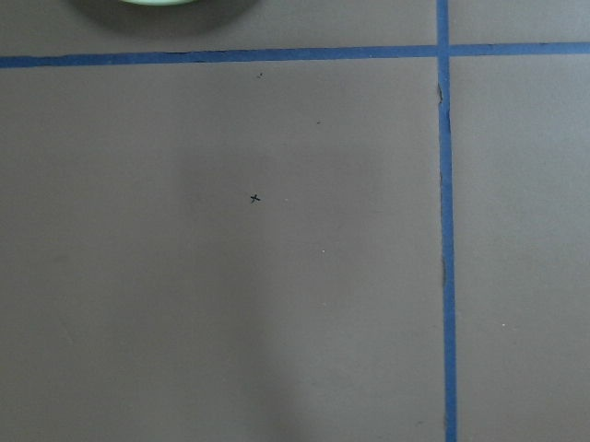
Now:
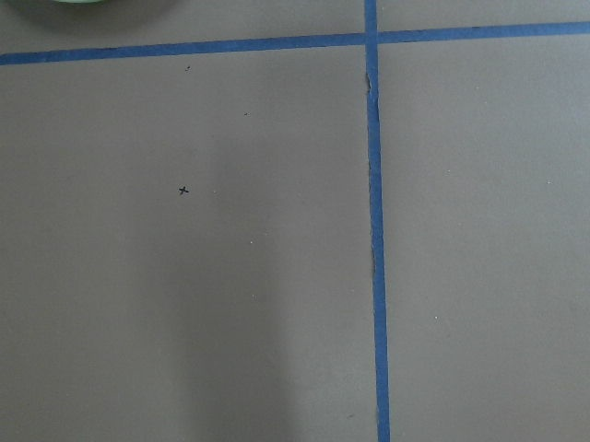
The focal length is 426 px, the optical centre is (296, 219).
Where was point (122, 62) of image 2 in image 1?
[192, 66]
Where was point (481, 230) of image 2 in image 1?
[547, 240]
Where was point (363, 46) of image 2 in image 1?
[435, 58]
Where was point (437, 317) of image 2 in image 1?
[504, 324]
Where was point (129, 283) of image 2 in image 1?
[198, 291]
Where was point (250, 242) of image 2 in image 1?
[321, 251]
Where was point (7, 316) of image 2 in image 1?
[68, 325]
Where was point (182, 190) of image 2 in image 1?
[254, 197]
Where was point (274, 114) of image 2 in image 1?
[346, 123]
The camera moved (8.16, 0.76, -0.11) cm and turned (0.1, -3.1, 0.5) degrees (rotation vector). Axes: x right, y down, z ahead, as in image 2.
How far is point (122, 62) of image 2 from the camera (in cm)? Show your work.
Same point in image 1: (192, 66)
Lens distortion: small
Without the rotation = (192, 66) rotated by (-0.1, 3.1, -0.5) degrees = (215, 69)
Shift in x = 215 − 122 = 93 px
Pixels from centre = 215 − 296 = -81 px
Depth = (focal length × move right − pixels from centre × move ahead) / shift = (426 × 8.16 − (-81) × (-0.11)) / 93 = (3476.16 − 8.91) / 93 = 3467.25 / 93 = 37.3 cm
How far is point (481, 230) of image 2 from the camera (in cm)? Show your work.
Same point in image 1: (547, 240)
Lens distortion: small
Without the rotation = (547, 240) rotated by (-0.1, 3.1, -0.5) degrees = (579, 239)
Shift in x = 579 − 481 = 98 px
Pixels from centre = 579 − 296 = 283 px
Depth = (focal length × move right − pixels from centre × move ahead) / shift = (426 × 8.16 − 283 × (-0.11)) / 98 = (3476.16 − (-31.13)) / 98 = 3507.29 / 98 = 35.8 cm
